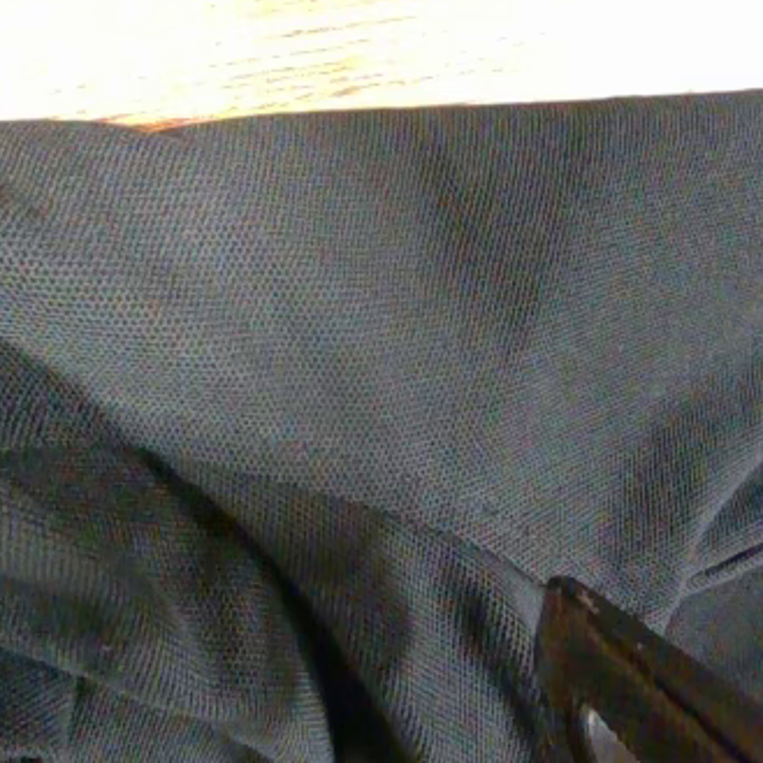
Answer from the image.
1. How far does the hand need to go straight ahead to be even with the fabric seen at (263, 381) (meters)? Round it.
0.03
